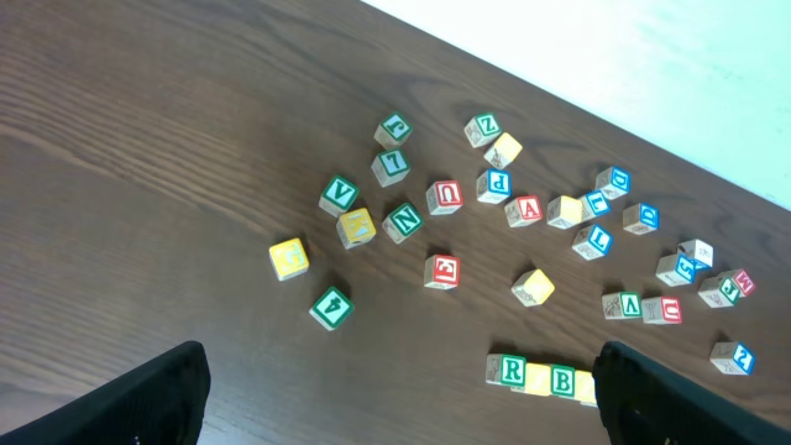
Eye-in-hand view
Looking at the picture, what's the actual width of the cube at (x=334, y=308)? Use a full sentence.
To grasp the cube at (x=334, y=308), the gripper must open about 1.3 in.

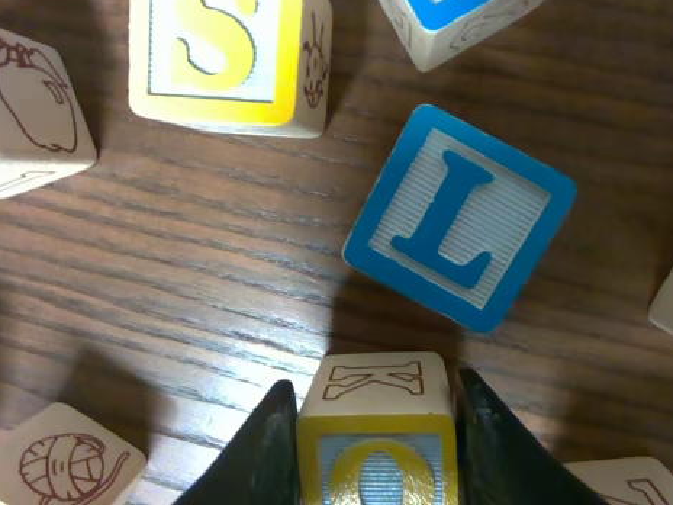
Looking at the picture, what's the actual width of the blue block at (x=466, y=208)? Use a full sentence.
To grasp the blue block at (x=466, y=208), the gripper must open about 1.2 in.

